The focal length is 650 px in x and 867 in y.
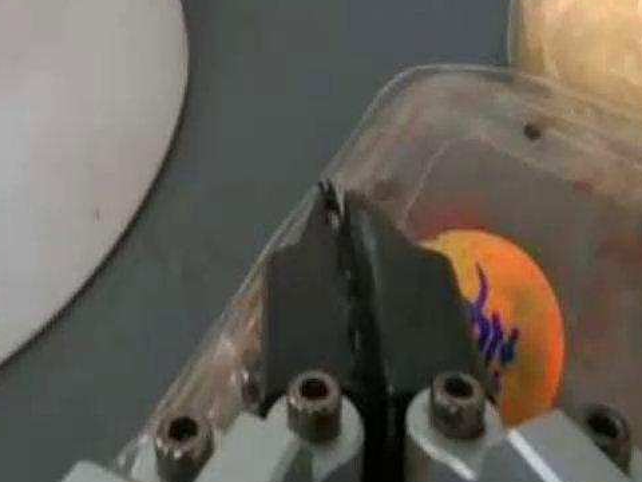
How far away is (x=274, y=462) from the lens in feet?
0.251

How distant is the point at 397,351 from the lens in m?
0.101

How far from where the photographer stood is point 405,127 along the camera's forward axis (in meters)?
0.199

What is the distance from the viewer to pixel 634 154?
6.00 inches

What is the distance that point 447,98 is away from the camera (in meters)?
0.197

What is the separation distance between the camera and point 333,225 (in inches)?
5.13

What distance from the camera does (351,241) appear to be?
0.124 m

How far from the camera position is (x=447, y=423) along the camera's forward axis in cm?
8.9

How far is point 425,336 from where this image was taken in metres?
0.104
